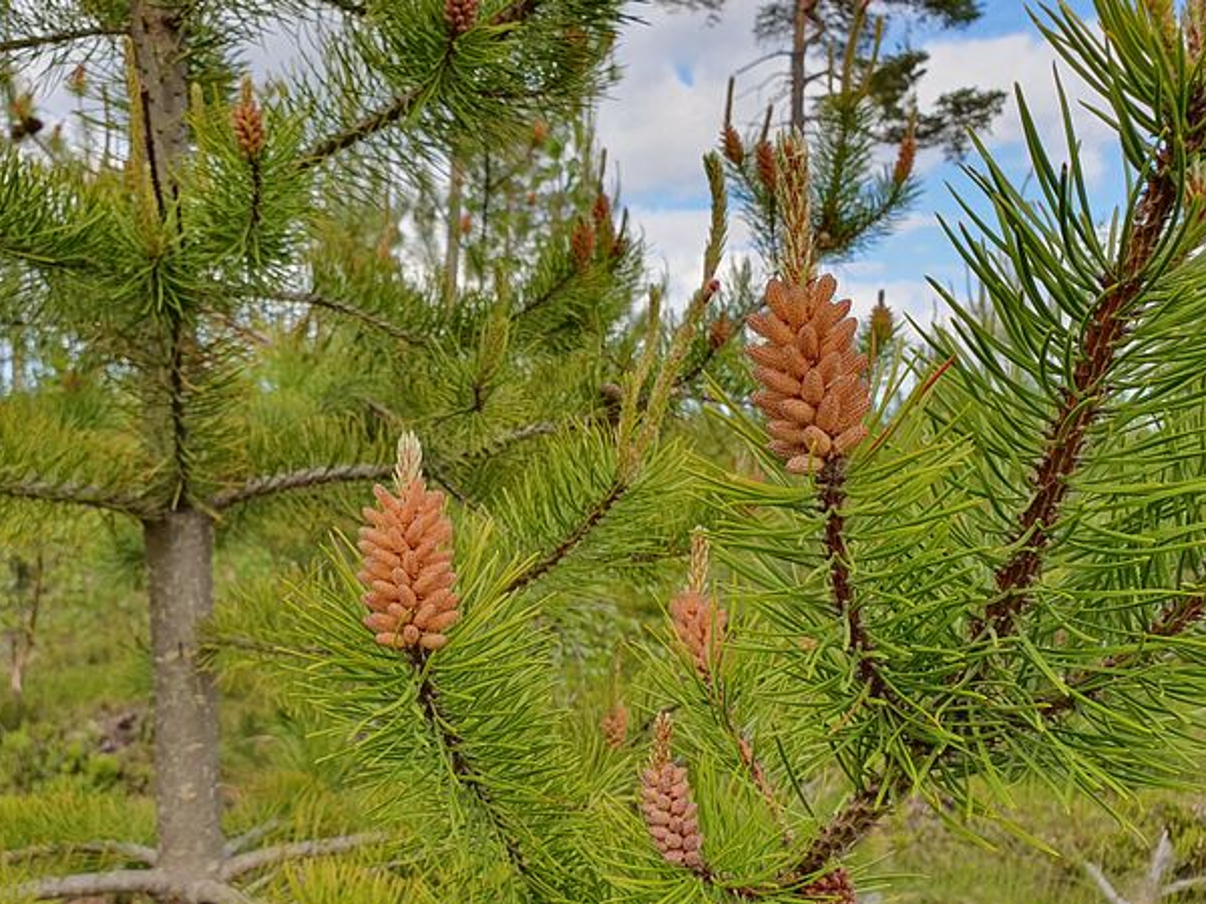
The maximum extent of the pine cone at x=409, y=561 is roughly 5.1 cm.
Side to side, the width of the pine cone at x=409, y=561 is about 2.1 cm.
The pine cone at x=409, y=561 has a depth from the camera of 25.0 cm.
